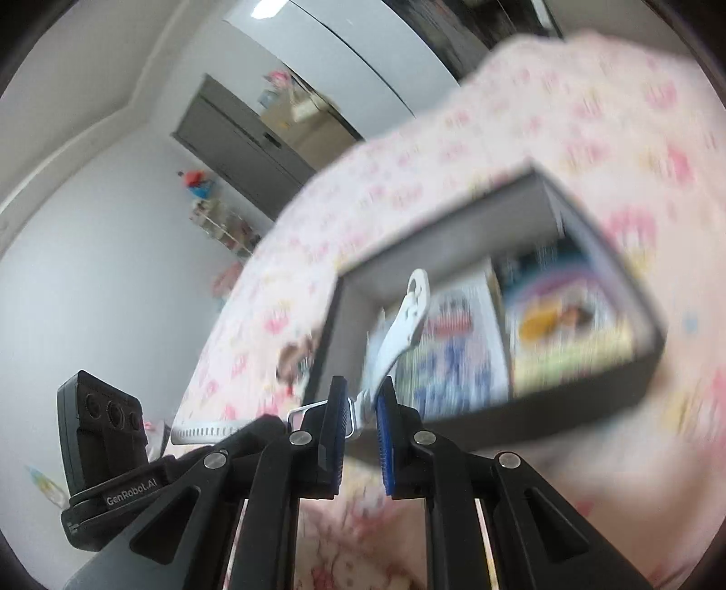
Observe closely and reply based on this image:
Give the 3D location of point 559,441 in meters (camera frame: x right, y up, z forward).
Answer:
(0.148, -0.097, 0.152)

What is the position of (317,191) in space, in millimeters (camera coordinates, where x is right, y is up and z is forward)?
(-176, 498, 1093)

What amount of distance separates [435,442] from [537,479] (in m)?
0.035

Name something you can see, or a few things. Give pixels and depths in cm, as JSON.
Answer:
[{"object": "grey door", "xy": [235, 140], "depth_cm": 224.9}]

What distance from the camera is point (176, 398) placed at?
1808 millimetres

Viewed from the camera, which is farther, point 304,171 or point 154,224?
point 304,171

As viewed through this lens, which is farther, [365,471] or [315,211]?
[315,211]

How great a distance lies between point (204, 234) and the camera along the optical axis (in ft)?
7.723

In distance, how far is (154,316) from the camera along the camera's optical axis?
6.052ft

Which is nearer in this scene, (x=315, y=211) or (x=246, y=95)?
(x=315, y=211)

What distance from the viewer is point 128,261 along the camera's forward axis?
174.1 centimetres

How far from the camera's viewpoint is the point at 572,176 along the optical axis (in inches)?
10.53

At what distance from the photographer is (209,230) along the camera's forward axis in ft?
7.750

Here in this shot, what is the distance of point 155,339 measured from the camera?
71.40 inches

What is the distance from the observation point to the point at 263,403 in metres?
0.471

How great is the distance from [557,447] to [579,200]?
283 mm

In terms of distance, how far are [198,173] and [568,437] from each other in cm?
331.7

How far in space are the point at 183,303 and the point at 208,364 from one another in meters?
1.644
